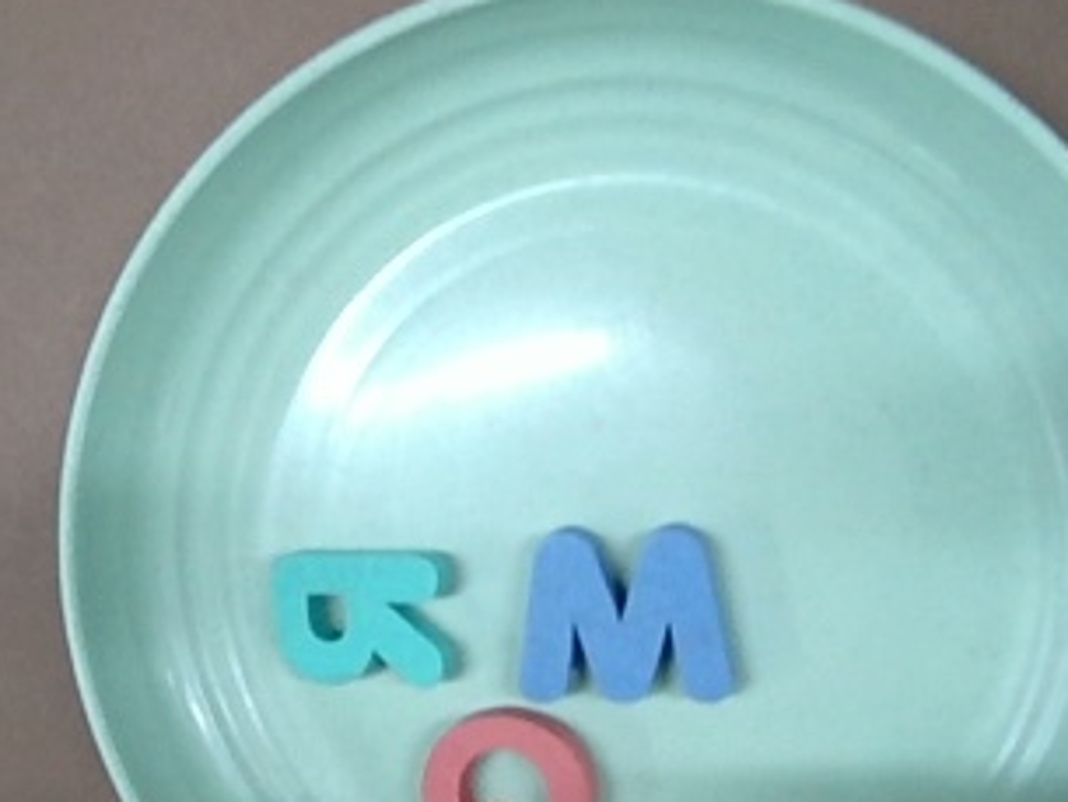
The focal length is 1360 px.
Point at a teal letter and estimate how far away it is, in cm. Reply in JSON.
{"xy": [358, 618], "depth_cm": 25.8}
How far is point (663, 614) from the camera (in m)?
0.244
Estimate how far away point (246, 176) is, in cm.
23.9
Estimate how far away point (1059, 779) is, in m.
0.228
